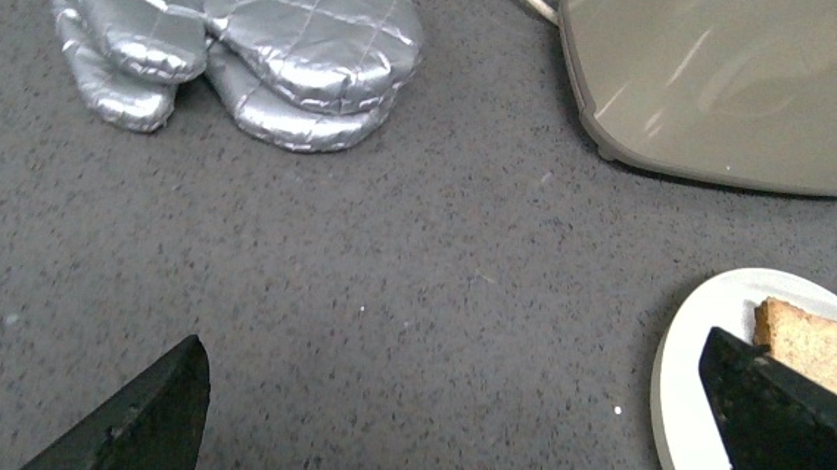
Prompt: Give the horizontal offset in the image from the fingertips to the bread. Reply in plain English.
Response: It's 9 inches right.

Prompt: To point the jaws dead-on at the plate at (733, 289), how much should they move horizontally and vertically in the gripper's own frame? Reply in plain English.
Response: You'd move 7 inches right and 5 inches down.

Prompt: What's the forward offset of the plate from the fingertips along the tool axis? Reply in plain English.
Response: The plate is 8 inches ahead.

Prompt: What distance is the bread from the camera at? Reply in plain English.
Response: The camera is 12 inches from the bread.

